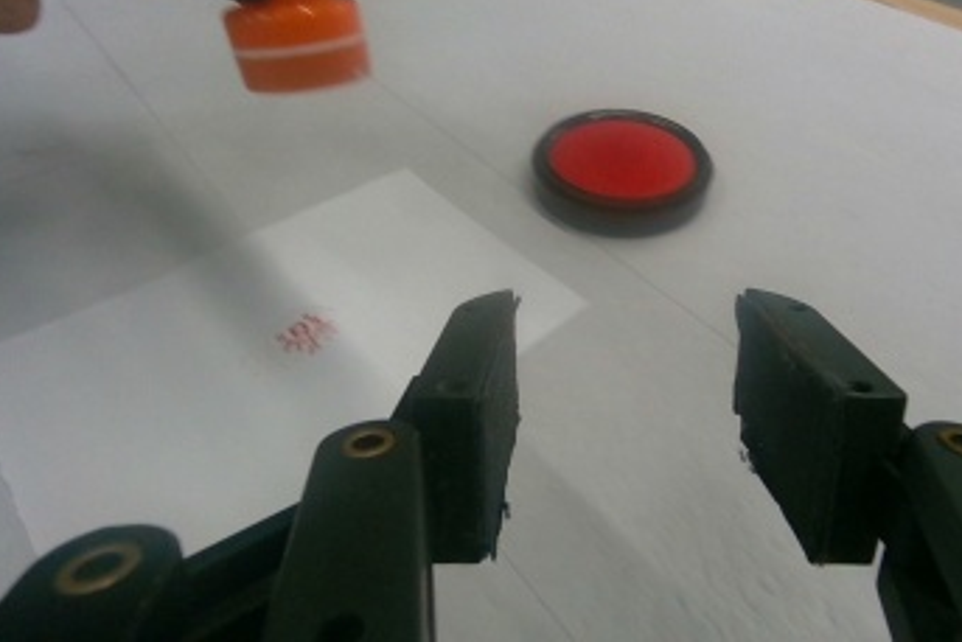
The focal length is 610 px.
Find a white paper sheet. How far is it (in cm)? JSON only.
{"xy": [164, 402], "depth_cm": 16.5}
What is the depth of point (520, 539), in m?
0.143
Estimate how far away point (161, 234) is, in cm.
21.2
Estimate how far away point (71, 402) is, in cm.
16.4
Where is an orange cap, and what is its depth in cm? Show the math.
Position in the image: (295, 35)
Opposite edges: (232, 41), (358, 16)
Apparent span = sqrt((358 - 232)**2 + (41 - 16)**2) = 128 px
Actual span ~ 2.4 cm
Depth = focal length * actual span / apparent span = 610 * 2.4 / 128 = 11.4 cm
